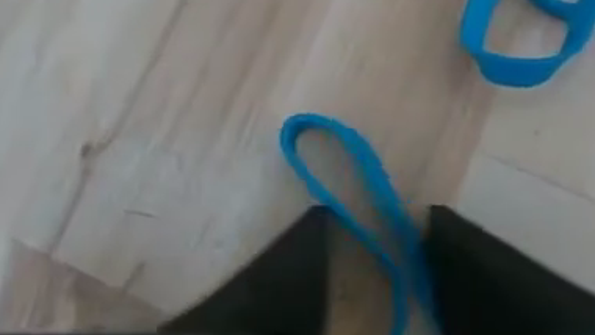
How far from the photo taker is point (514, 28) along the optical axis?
0.303 ft

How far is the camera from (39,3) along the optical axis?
9.9cm

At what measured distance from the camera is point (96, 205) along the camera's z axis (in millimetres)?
97

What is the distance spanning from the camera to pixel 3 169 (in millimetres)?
98

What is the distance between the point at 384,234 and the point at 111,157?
0.052 m

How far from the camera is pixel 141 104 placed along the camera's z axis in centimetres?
9.7

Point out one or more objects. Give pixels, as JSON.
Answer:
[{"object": "thin blue rubber band", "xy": [356, 172]}]

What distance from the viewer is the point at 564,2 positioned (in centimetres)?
9.1

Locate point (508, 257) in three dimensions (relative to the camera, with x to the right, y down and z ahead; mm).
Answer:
(33, 14, 78)

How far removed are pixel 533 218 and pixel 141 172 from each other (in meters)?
0.072

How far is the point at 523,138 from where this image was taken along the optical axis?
0.091 meters

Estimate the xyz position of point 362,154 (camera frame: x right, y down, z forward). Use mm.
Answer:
(12, -2, 92)

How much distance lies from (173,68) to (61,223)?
0.035 metres

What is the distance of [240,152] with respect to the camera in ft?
0.309

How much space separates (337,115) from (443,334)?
4.5cm
